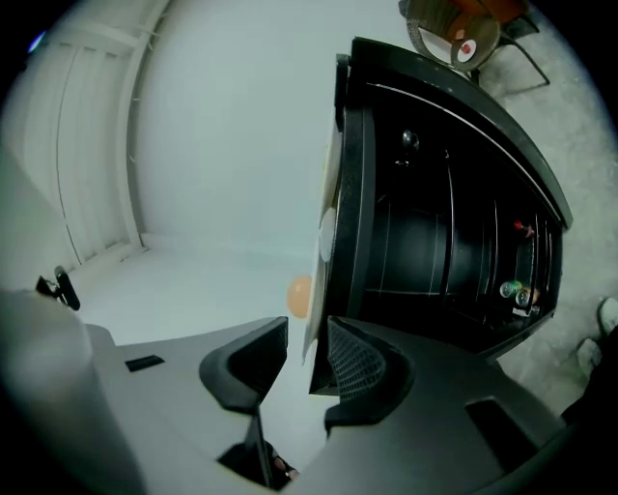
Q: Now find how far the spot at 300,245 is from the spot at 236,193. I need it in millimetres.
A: About 482 mm apart.
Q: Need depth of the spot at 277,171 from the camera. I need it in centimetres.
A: Its depth is about 69.3 cm.
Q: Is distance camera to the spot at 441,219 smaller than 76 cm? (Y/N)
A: Y
